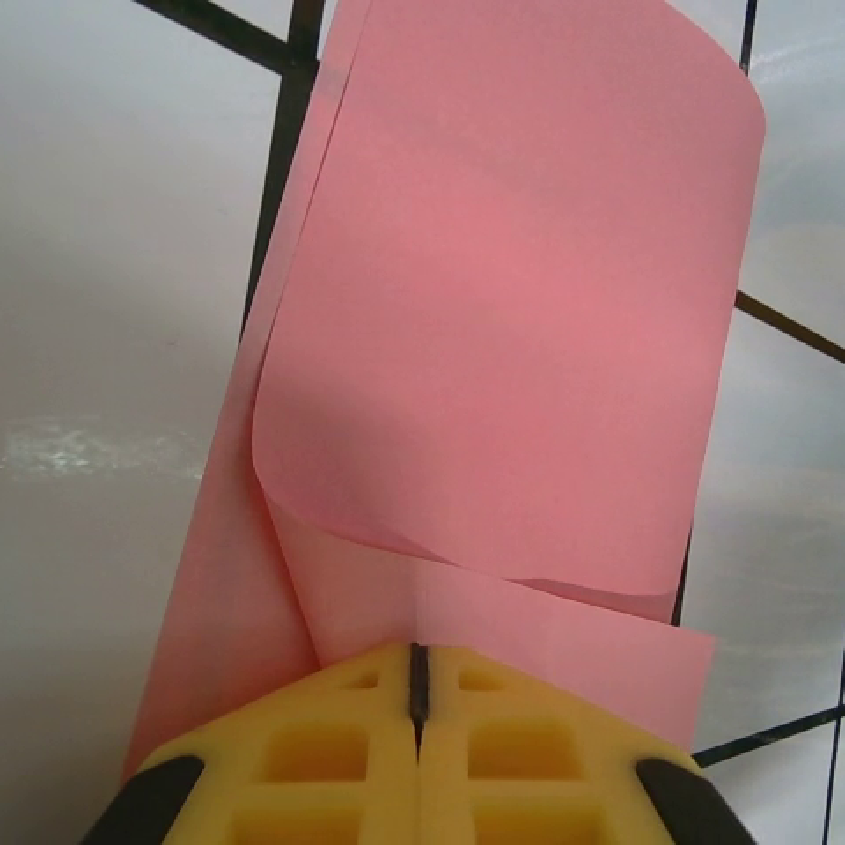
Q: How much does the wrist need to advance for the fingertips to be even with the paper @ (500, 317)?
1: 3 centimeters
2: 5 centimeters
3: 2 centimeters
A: 1
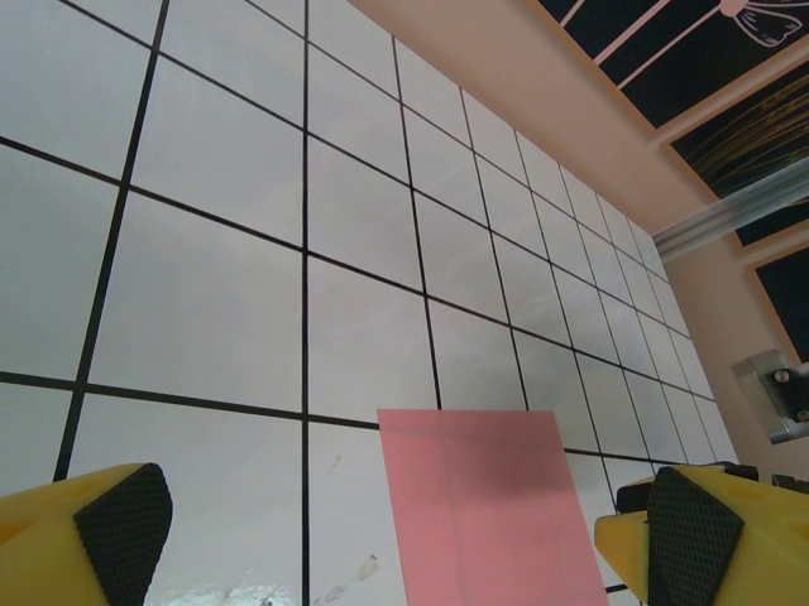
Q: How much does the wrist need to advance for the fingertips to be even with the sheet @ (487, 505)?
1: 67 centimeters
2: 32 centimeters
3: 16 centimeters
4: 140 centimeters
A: 3
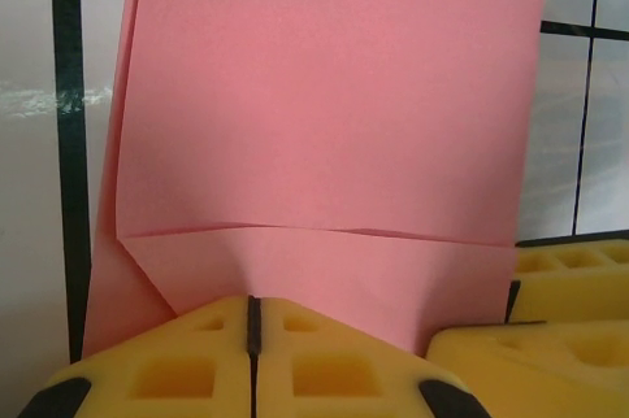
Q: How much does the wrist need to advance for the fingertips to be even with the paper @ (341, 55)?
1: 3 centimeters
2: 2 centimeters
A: 1
